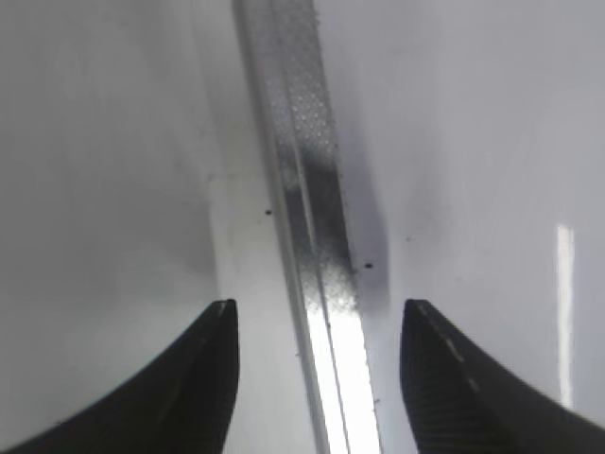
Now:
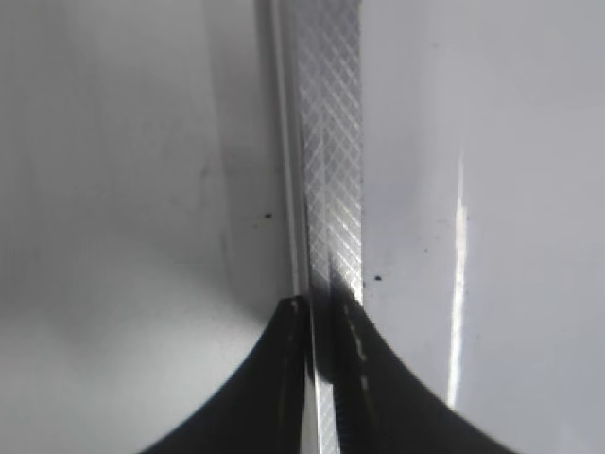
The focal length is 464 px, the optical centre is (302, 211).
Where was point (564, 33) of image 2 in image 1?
[530, 35]
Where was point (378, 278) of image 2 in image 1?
[369, 265]
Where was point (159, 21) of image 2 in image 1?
[166, 57]
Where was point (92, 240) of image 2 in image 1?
[122, 233]
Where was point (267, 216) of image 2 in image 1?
[268, 212]
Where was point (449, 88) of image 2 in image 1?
[419, 92]
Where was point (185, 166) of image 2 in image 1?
[193, 171]
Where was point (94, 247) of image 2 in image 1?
[124, 238]
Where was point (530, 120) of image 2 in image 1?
[506, 116]
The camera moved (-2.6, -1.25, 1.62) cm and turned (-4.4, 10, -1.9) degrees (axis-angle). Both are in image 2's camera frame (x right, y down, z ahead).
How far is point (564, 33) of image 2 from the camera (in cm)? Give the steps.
Same point in image 1: (530, 35)
Lens distortion: small
With the camera's turn undone = (530, 35) rotated by (4.4, -10, 1.9) degrees = (448, 13)
Shift in x = 448 - 564 = -116 px
Pixels from centre = 448 - 302 = 146 px
Depth = (focal length * move right - pixels from centre * move ahead) / shift = (464 * (-2.6) - 146 * 1.62) / (-116) = (-1206.4 - 236.52) / (-116) = -1442.92 / (-116) = 12.4 cm
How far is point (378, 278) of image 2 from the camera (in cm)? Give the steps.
Same point in image 1: (369, 265)
Lens distortion: small
With the camera's turn undone = (369, 265) rotated by (4.4, -10, 1.9) degrees = (286, 230)
Shift in x = 286 - 378 = -92 px
Pixels from centre = 286 - 302 = -16 px
Depth = (focal length * move right - pixels from centre * move ahead) / shift = (464 * (-2.6) - (-16) * 1.62) / (-92) = (-1206.4 - (-25.92)) / (-92) = -1180.48 / (-92) = 12.8 cm
